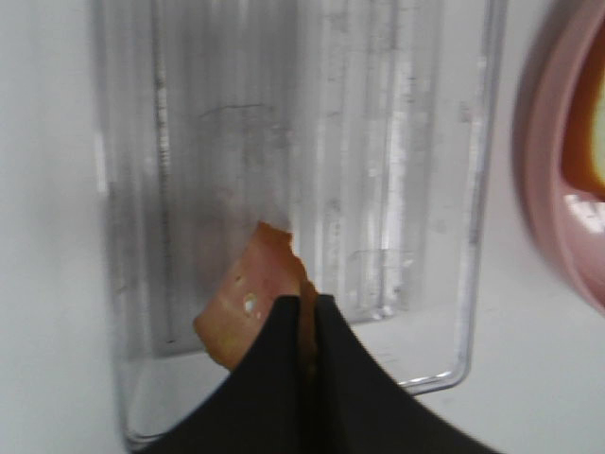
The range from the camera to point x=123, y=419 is eight inches.
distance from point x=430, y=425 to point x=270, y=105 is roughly six inches
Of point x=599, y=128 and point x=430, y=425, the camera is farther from point x=599, y=128.
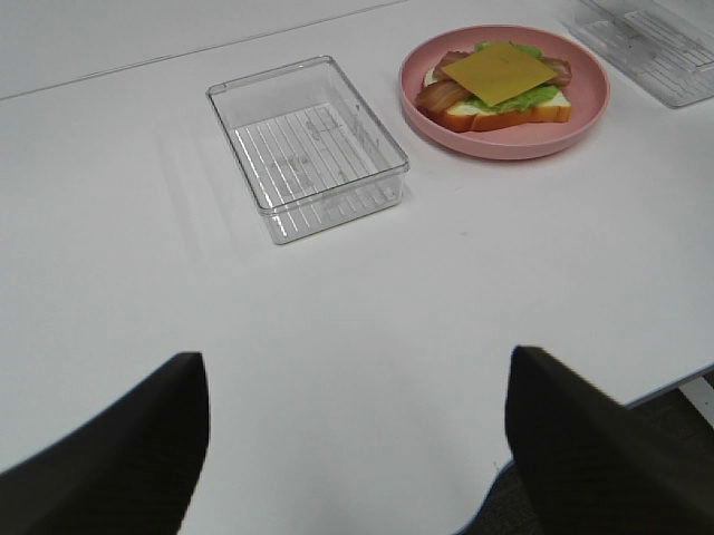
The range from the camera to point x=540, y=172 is twenty inches.
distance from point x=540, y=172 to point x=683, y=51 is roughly ten inches
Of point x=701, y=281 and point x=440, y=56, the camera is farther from point x=440, y=56.
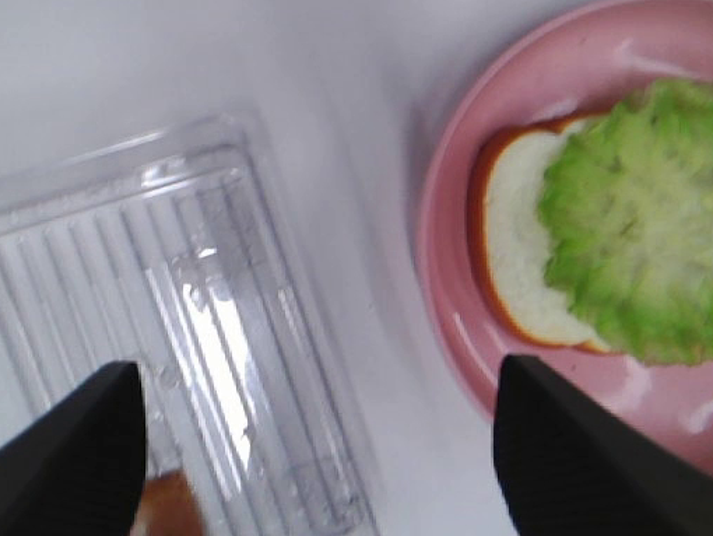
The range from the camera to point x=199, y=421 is twelve inches.
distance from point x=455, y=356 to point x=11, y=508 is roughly nine inches
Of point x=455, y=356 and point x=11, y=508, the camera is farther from point x=455, y=356.
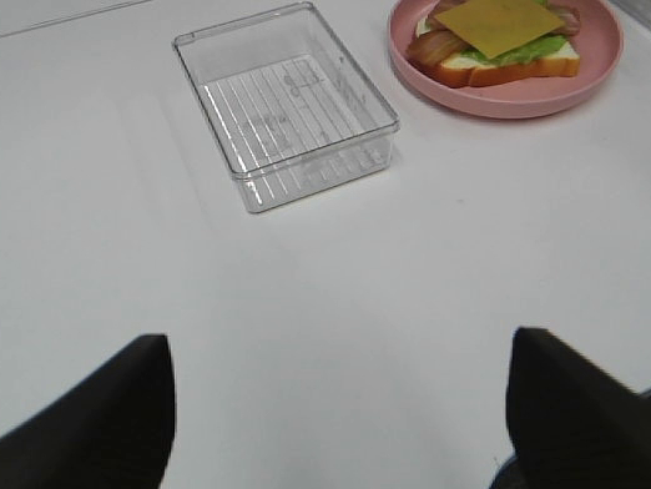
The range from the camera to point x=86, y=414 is three inches.
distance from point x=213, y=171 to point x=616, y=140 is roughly thirteen inches
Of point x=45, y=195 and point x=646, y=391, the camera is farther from point x=45, y=195.
